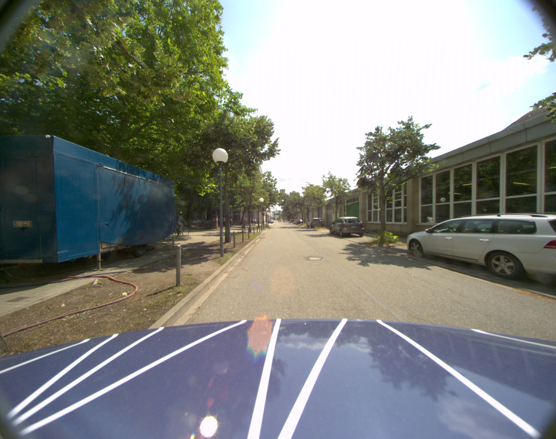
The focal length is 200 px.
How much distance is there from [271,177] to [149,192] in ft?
106

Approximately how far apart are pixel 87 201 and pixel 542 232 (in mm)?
10005

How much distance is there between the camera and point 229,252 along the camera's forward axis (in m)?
8.77

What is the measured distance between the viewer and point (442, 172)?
34.6 ft

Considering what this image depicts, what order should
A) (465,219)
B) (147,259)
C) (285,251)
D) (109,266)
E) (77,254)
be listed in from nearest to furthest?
(77,254)
(109,266)
(147,259)
(285,251)
(465,219)

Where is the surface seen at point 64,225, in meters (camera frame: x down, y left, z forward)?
(0.09, 4.53, 4.11)

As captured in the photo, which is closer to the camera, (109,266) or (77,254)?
(77,254)

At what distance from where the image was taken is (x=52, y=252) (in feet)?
12.8

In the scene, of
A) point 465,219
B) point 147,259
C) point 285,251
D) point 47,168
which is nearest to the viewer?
point 47,168

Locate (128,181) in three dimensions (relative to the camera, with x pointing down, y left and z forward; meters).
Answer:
(-1.22, 4.54, 5.88)

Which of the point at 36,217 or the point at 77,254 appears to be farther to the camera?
the point at 77,254

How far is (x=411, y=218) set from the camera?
1301cm

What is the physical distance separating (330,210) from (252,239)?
2460cm

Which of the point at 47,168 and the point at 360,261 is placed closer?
the point at 47,168

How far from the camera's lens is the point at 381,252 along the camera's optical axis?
9.32 metres

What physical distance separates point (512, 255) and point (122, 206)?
984 cm

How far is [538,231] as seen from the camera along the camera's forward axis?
4.07m

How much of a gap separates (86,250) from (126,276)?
1.02 m

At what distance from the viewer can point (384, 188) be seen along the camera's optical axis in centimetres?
1112

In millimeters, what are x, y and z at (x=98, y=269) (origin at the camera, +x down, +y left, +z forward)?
(1387, 5266, 5687)

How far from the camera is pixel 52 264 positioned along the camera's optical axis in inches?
153

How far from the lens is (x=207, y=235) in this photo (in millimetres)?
17179

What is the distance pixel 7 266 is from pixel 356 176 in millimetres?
14154
